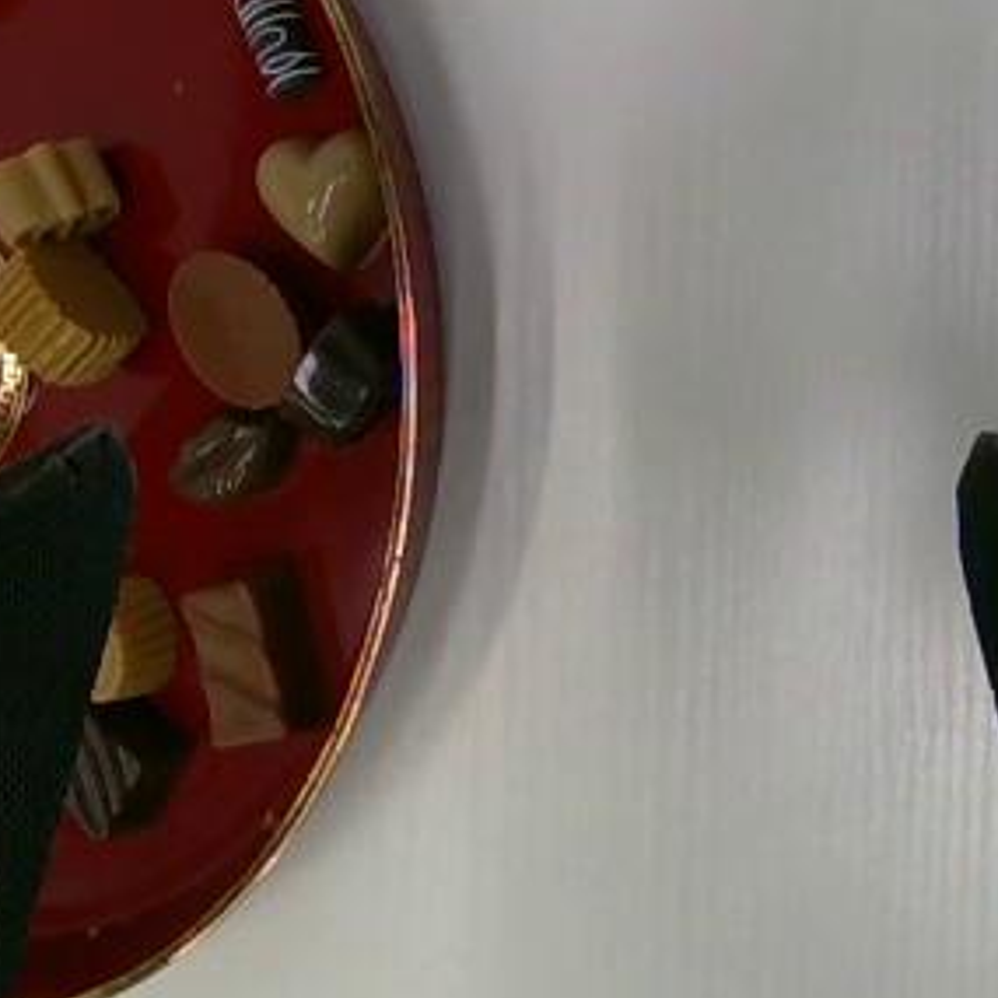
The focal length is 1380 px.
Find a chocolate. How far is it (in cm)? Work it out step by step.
Pixel: (236, 456)
Edge pixels: (195, 439), (279, 481)
Span in pixels = sqrt((279 - 195)^2 + (481 - 439)^2) = 94 px
Real span: about 2.0 cm
Depth = focal length * real span / span in pixels = 1380 * 2.0 / 94 = 29.4 cm
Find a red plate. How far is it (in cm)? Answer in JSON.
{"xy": [82, 19], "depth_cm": 30.6}
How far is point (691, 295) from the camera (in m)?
0.25
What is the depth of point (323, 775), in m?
0.26
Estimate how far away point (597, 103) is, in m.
0.26
